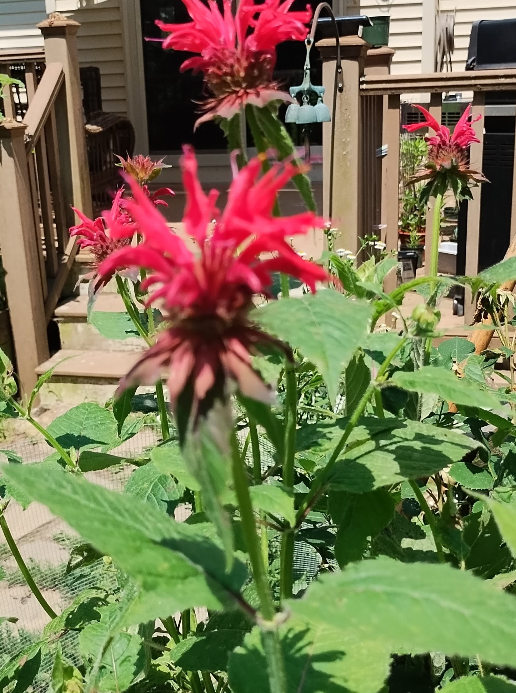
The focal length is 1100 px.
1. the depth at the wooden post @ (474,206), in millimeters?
3157 millimeters.
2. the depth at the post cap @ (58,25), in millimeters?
3780 millimeters.
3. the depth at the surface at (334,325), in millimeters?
773 millimeters.
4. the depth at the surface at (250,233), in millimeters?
745 millimeters.
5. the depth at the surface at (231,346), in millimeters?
731 millimeters.
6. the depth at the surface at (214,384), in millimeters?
719 millimeters.
